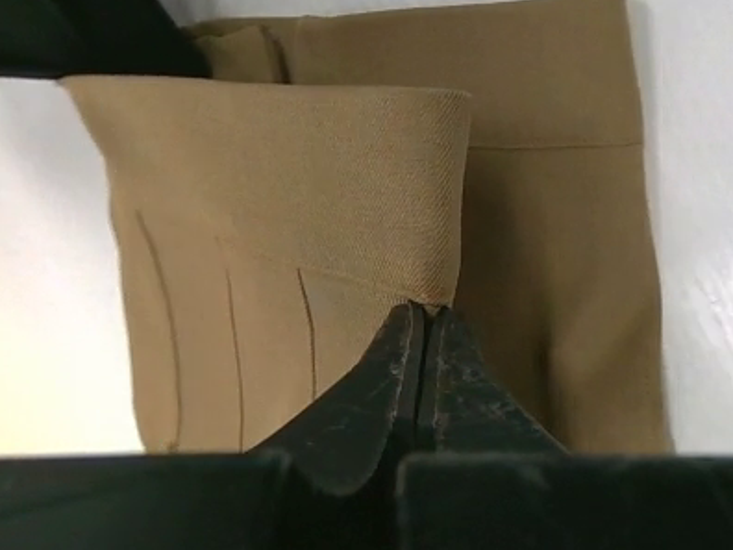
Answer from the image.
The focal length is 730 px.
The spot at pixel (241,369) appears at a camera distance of 10.9 inches.
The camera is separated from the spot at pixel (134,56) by 9.5 inches.
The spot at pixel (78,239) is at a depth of 12.3 inches.
